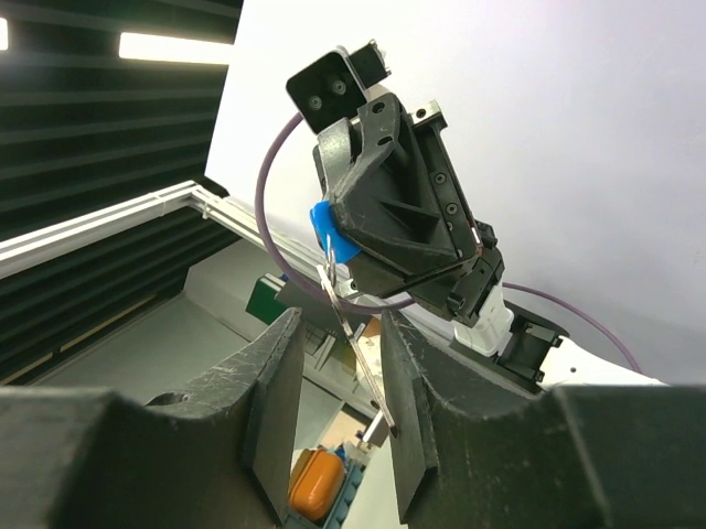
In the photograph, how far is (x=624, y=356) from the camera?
65.9cm

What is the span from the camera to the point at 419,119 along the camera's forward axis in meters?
0.240

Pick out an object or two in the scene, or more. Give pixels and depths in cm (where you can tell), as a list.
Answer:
- silver key [354, 336]
- blue tag [327, 233]: 14.6 cm

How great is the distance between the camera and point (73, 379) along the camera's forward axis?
2.802 m

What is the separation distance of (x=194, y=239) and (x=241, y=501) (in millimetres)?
3780

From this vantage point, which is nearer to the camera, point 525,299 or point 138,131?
point 525,299

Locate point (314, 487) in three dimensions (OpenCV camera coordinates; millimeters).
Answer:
(-185, 1165, 2235)

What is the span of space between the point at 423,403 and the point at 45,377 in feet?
11.109

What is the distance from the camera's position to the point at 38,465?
29mm

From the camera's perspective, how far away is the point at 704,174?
54.5 centimetres

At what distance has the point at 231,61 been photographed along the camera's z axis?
709 millimetres

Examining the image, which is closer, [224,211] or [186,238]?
[224,211]

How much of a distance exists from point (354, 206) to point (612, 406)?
128 millimetres

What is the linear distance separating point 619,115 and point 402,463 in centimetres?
61.2

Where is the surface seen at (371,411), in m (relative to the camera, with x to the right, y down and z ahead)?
(0.144, 1.046, 3.048)

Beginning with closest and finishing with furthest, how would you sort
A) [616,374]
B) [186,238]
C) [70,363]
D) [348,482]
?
1. [616,374]
2. [348,482]
3. [70,363]
4. [186,238]

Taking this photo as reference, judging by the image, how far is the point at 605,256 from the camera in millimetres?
622

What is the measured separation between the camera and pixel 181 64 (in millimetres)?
2419
